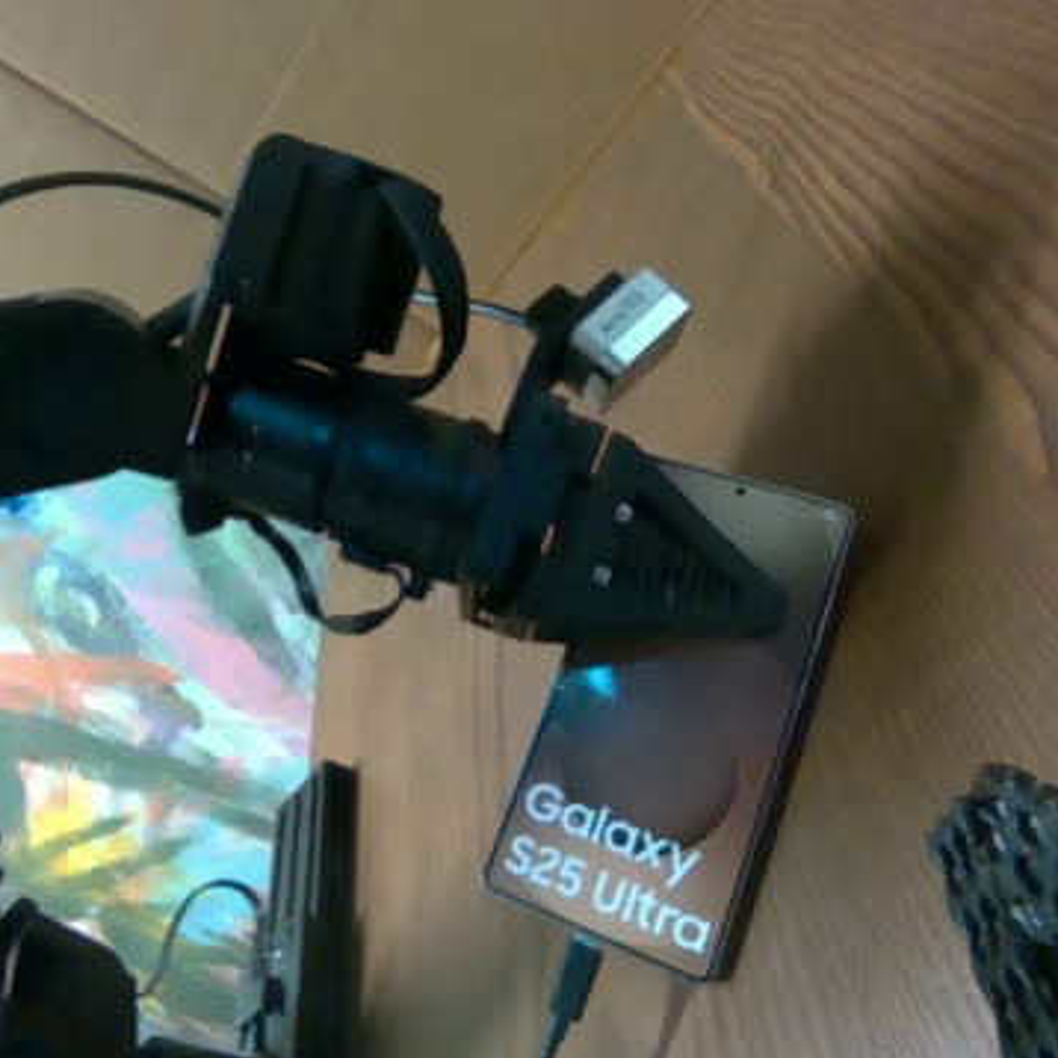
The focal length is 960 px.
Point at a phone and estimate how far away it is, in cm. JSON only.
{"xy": [639, 826], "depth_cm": 31.1}
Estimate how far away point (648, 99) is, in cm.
67.6
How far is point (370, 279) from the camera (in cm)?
30.6
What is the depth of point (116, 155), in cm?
71.3
